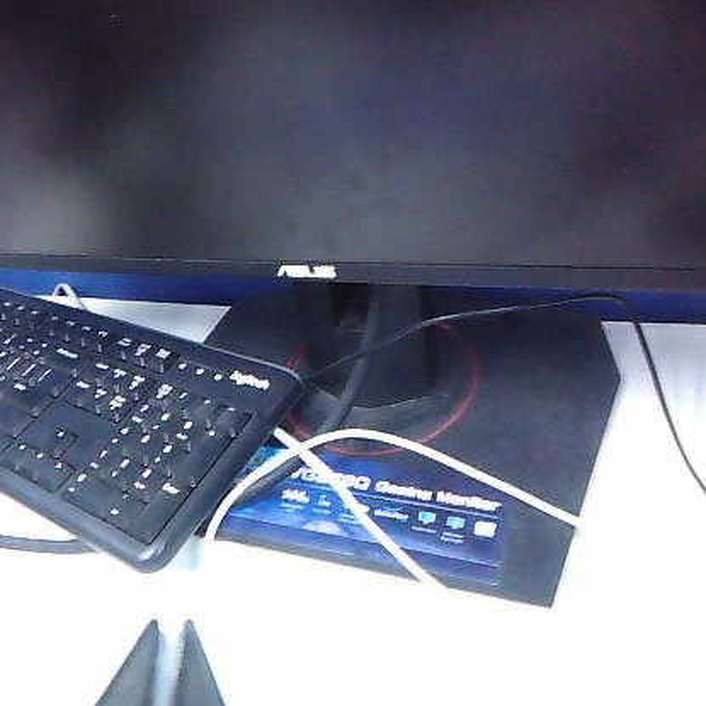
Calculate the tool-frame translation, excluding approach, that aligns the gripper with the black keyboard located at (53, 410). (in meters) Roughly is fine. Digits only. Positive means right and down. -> -0.12, 0.24
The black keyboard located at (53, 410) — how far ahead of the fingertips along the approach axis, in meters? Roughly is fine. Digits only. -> 0.34
